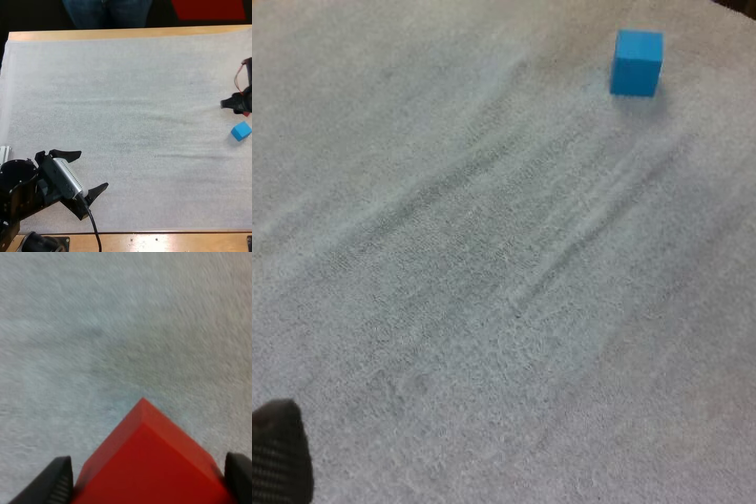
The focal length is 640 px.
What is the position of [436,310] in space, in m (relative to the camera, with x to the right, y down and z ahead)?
(-0.046, 0.040, 0.433)

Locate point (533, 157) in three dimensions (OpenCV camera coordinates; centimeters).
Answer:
(2.4, -7.7, 52.1)

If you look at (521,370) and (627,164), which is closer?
(521,370)

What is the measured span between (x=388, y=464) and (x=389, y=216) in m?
0.187

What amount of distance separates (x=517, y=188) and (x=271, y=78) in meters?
0.258

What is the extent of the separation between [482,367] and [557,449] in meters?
0.069

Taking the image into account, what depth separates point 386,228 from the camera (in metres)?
0.475

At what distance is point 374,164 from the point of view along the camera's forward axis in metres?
0.517

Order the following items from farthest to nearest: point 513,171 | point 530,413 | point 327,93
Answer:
point 327,93
point 513,171
point 530,413

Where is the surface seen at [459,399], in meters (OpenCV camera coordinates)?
(-0.028, 0.091, 0.394)

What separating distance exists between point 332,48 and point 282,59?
0.047 metres

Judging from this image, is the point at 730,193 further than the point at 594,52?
No

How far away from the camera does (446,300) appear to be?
437mm

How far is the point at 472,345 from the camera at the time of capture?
0.417 metres

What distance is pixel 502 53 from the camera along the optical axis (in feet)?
1.979

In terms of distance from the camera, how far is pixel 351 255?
0.460 metres

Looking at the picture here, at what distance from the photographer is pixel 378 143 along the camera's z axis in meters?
0.532

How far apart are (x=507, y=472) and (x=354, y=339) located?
13.2cm

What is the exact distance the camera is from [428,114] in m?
0.553

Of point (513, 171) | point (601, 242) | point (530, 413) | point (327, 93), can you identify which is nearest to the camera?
point (530, 413)

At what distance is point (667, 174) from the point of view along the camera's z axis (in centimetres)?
50.5

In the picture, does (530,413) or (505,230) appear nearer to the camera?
(530,413)

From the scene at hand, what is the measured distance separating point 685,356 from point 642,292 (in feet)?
0.175
